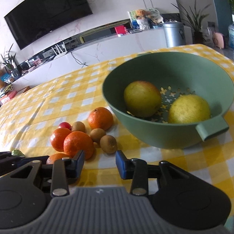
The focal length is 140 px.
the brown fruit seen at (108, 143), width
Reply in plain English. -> Around 25mm, I'd say.
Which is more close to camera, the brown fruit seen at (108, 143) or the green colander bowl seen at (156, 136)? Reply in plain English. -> It's the green colander bowl.
